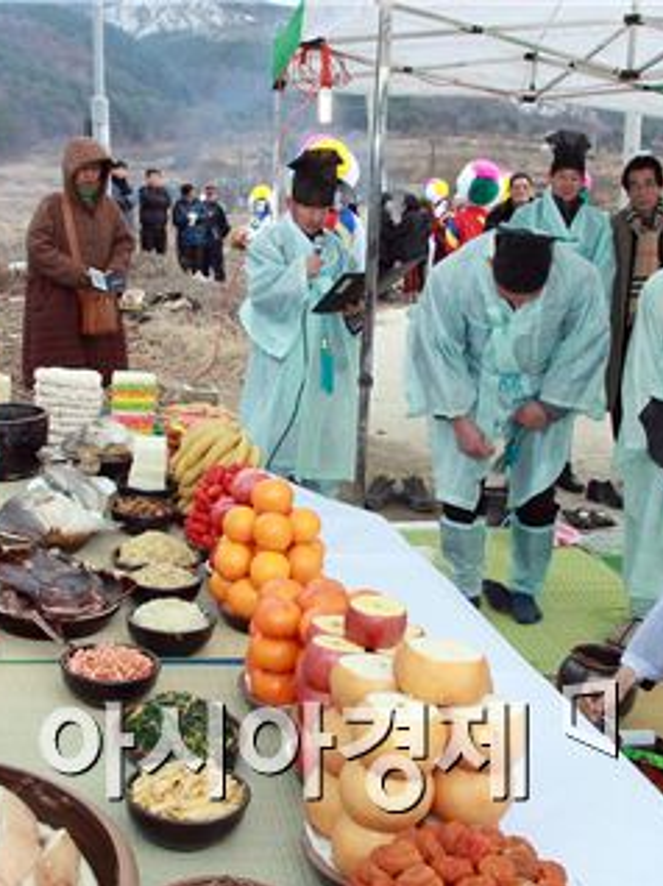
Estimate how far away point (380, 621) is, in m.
1.892
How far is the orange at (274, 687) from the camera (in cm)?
216.8
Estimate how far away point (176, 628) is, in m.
2.439
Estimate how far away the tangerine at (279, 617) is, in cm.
214.5
